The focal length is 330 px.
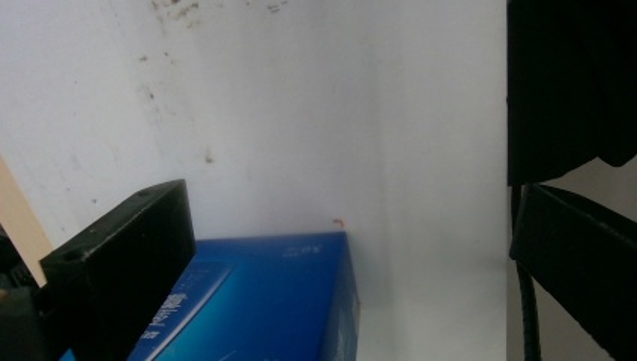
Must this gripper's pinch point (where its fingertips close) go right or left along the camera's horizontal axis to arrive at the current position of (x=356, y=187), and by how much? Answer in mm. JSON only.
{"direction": "right", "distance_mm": 24}

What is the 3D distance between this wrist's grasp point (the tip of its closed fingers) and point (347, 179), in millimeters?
173

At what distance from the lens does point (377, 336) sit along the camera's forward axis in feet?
1.125

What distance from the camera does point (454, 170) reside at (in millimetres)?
264

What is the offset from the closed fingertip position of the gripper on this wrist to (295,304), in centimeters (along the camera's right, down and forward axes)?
(-2.6, 7.9, 11.2)

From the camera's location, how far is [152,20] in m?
0.266

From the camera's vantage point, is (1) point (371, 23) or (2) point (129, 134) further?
(2) point (129, 134)

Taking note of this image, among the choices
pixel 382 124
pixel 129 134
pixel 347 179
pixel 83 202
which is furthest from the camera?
pixel 83 202

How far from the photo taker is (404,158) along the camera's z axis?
26.8cm

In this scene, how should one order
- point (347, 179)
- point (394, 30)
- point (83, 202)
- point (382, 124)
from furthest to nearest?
point (83, 202) → point (347, 179) → point (382, 124) → point (394, 30)

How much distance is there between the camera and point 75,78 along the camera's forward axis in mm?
300

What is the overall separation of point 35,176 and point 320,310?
353mm

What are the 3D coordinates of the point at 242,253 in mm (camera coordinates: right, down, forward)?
(-68, 67, 299)

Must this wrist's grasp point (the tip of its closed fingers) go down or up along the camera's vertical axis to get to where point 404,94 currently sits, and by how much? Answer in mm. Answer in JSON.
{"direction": "up", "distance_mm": 73}

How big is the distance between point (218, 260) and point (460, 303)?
0.757ft

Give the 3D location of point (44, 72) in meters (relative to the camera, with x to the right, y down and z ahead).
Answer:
(-0.257, -0.101, 0.304)

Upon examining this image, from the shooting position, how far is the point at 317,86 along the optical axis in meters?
0.260

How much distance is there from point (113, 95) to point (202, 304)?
20.7 centimetres

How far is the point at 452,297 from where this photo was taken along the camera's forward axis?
30.8 centimetres

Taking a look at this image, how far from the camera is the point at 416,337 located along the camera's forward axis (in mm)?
334

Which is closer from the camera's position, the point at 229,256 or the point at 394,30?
the point at 394,30

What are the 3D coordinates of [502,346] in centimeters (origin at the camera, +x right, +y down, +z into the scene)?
(18.3, 16.4, 31.8)

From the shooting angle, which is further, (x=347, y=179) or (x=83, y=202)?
(x=83, y=202)

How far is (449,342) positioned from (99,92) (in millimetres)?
419

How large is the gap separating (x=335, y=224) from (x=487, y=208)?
0.428 ft

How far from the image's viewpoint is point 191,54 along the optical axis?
27.0 centimetres

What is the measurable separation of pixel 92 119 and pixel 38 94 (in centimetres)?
6.0
